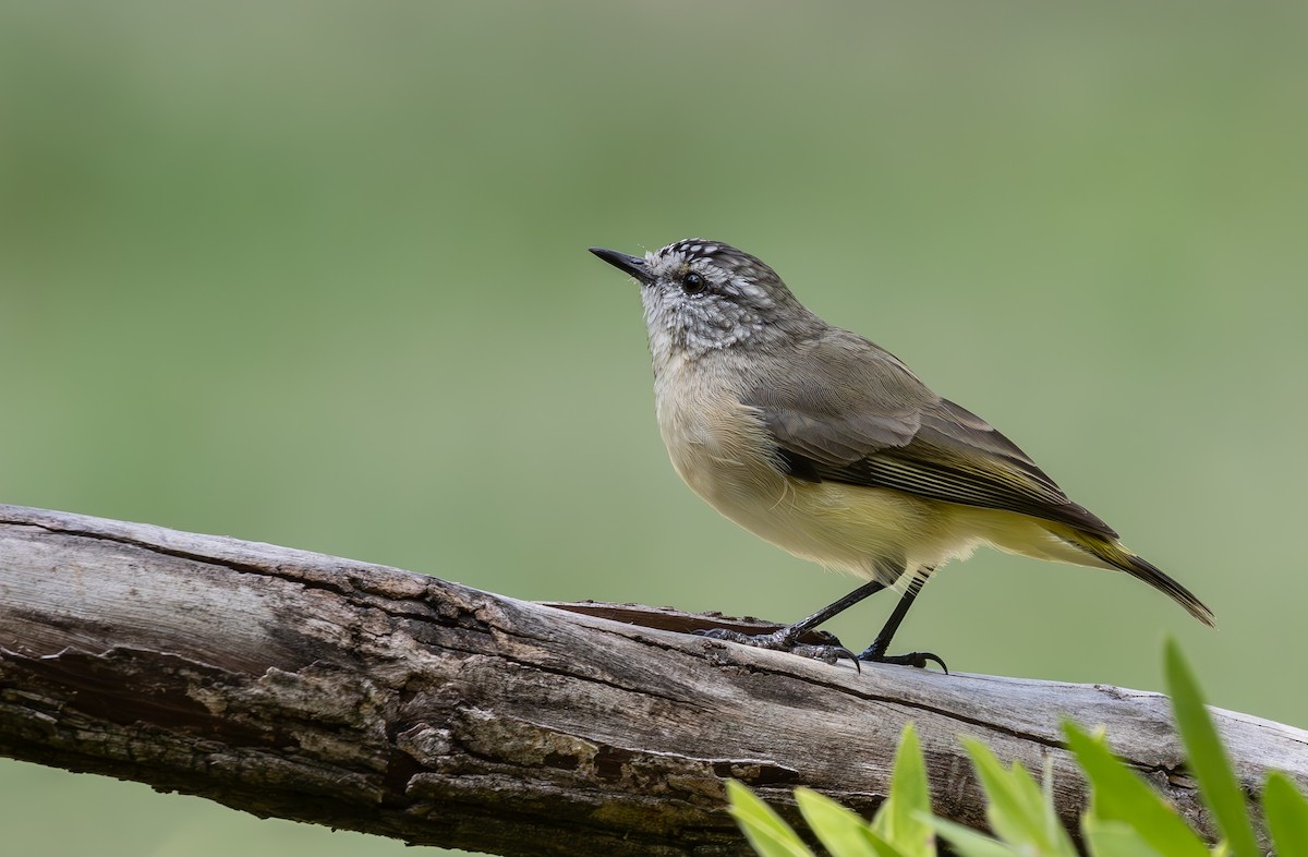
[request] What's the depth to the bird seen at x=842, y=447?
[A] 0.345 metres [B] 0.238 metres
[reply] B
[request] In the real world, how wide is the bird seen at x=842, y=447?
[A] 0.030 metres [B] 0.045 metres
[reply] B
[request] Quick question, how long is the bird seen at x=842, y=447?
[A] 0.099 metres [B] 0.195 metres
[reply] A
